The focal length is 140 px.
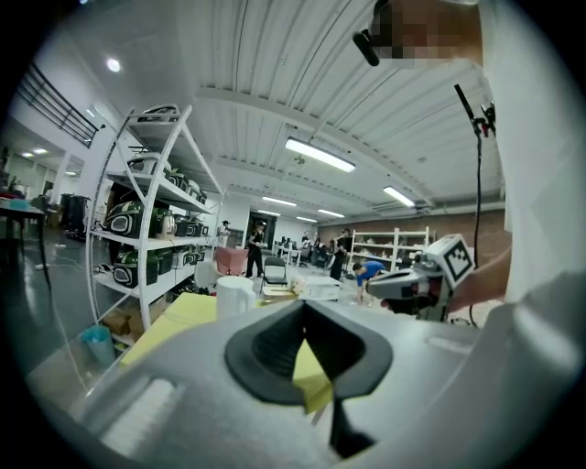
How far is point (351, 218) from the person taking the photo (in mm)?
5367

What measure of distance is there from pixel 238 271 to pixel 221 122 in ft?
9.43

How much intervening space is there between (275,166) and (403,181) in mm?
2886

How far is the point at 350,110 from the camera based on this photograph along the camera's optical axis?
1.35 metres

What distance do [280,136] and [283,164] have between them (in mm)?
927

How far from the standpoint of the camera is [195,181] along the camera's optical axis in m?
1.80

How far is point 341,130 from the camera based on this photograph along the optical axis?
175.7 cm

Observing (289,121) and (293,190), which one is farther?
(293,190)

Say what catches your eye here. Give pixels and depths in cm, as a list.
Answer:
- lamp strip [319, 155]: 193.7 cm

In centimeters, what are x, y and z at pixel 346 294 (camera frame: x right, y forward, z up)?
(119.9, 322.7, -160.0)

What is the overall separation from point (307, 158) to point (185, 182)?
2.28 metres

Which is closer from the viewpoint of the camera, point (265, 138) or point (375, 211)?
point (265, 138)

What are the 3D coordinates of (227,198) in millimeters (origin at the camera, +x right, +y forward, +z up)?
(-2728, 4824, 1270)

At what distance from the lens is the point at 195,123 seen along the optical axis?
1474mm

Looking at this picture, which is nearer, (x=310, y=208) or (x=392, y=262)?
(x=392, y=262)

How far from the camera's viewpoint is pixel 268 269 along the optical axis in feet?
13.62

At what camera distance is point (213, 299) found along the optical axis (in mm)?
727

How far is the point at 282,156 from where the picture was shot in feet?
8.91
